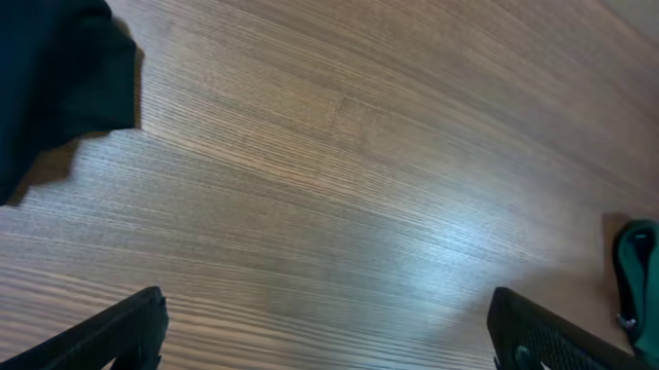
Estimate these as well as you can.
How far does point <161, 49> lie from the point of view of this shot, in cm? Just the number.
28
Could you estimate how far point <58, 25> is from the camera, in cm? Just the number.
21
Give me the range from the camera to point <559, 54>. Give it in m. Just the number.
0.44
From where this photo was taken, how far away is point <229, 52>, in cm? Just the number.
30
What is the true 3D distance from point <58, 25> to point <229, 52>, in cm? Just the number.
12
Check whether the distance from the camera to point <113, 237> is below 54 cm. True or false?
True.
